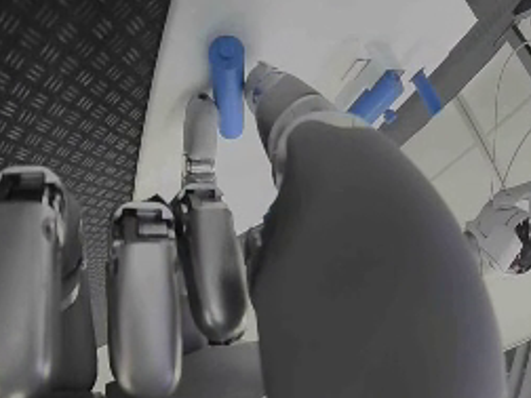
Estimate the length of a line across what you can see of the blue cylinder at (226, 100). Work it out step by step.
Physical size ≈ 4.1 cm
Edge pixels: (226, 36), (226, 137)
Apparent size = 137 - 36 = 101 px
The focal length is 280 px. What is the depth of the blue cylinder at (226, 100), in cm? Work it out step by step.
Distance = focal length × physical size / apparent size = 280 × 4.1 / 101 = 11.4 cm
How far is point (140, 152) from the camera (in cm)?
13.5
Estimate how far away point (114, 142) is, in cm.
12.4
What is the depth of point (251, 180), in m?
0.247
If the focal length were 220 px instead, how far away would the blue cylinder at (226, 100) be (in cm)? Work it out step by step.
Distance = focal length × physical size / apparent size = 220 × 4.1 / 101 = 8.9 cm
